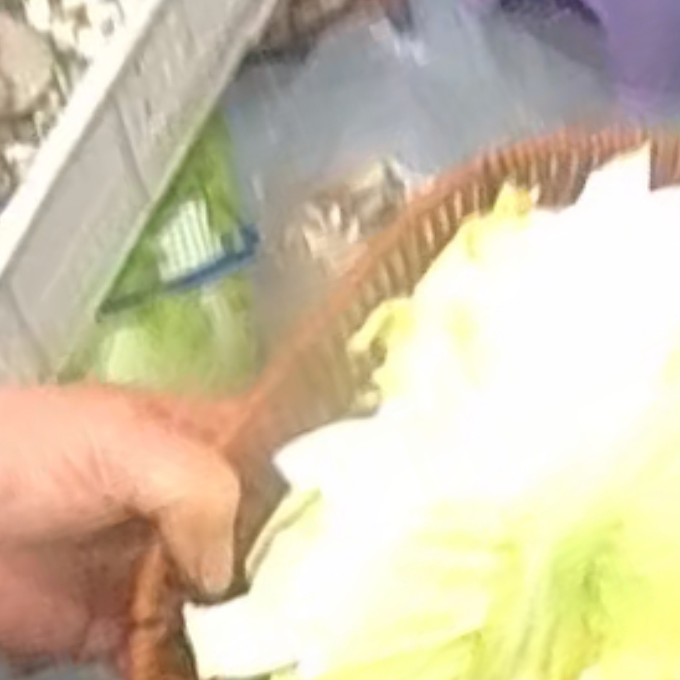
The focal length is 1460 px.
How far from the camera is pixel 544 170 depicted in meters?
0.424

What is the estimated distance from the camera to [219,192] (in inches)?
44.14

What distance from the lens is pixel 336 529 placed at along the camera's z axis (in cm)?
39.5

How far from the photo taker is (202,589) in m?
0.363

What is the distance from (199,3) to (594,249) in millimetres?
667

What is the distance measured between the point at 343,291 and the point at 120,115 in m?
0.613

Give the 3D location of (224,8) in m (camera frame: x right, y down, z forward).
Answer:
(-0.082, -0.235, 1.041)

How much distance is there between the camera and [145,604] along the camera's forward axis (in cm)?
35.8

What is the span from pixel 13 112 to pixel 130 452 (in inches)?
28.97

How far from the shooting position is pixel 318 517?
394 mm

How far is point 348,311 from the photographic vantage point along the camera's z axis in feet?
1.316

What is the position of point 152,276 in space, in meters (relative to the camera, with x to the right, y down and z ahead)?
(-0.135, -0.046, 1.056)

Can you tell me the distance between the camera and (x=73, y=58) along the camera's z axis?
3.604ft

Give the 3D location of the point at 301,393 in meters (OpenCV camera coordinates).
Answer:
(-0.010, 0.014, 0.396)

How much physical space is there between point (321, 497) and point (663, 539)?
10.1 cm

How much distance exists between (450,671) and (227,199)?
829 mm

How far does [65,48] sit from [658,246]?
77.7 cm

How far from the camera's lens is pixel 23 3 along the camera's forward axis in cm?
109.7
